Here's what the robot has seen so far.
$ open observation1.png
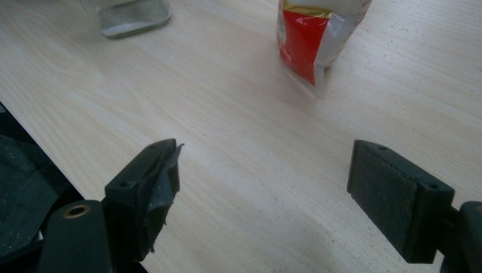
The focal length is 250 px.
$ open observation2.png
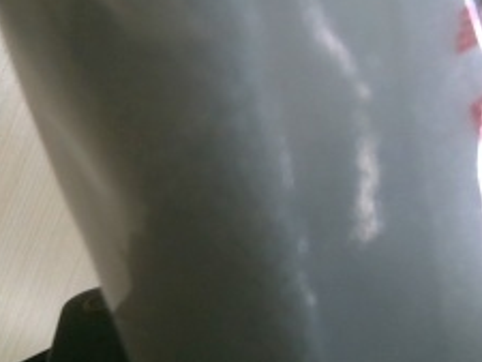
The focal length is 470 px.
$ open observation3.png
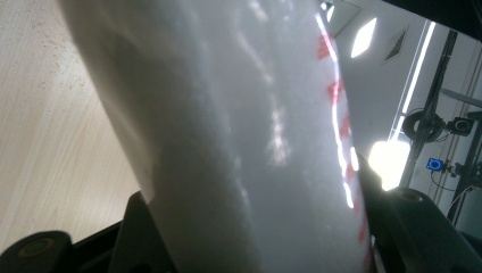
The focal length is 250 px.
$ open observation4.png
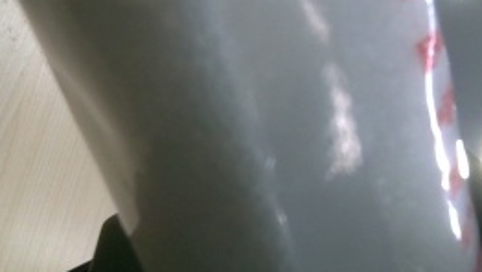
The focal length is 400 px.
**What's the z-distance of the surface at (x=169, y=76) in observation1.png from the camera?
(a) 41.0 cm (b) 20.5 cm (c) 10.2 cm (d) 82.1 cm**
b

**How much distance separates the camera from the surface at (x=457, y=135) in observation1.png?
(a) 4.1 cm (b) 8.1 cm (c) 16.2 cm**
c

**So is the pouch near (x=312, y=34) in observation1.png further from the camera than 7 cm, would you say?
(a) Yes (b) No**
a

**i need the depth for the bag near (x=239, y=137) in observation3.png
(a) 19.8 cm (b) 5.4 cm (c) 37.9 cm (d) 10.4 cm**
b

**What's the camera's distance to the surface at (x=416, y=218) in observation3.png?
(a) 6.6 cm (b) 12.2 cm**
a

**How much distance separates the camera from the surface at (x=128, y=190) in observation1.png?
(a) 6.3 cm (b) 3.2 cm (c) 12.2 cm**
a

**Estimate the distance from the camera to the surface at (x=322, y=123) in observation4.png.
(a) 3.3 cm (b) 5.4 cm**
b

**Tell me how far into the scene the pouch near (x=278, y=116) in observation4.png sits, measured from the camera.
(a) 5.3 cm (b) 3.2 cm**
a

